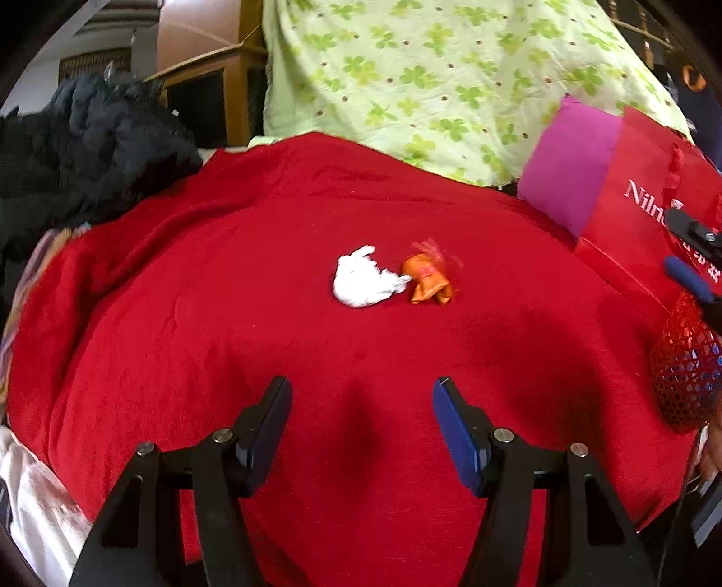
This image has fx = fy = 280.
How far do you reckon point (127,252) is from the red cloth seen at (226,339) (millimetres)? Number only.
280
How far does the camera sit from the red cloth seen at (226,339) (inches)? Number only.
9.7
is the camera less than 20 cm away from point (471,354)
no
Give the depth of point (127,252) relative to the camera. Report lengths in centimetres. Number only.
31.9
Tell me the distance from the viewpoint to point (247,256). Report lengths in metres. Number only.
0.347
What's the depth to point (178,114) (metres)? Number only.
0.655
